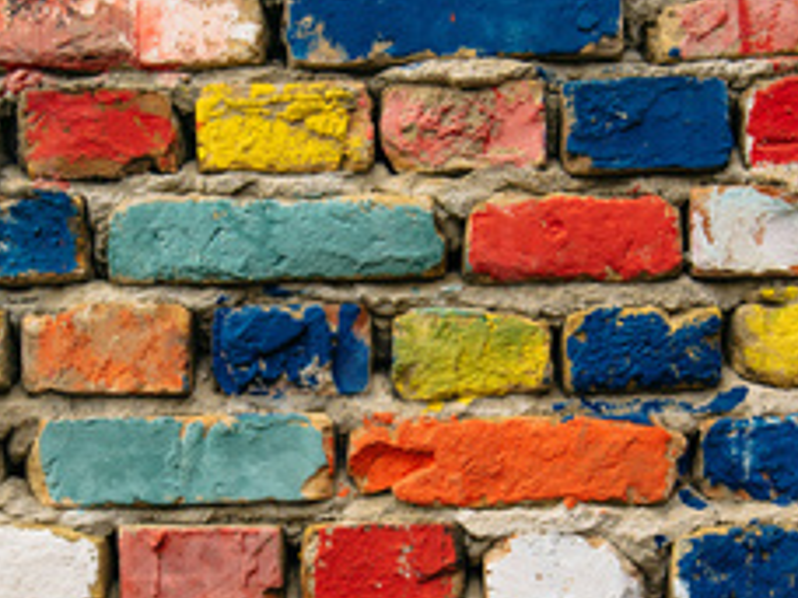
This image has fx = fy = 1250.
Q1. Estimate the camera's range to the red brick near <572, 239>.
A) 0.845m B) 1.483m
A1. A

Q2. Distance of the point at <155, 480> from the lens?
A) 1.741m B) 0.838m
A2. B

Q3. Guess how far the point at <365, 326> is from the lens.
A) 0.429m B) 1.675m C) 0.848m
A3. C

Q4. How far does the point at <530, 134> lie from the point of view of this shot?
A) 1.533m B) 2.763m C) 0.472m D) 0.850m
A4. D

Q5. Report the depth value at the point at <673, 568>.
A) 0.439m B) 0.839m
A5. B

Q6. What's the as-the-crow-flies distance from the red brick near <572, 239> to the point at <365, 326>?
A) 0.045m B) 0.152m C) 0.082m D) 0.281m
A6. B

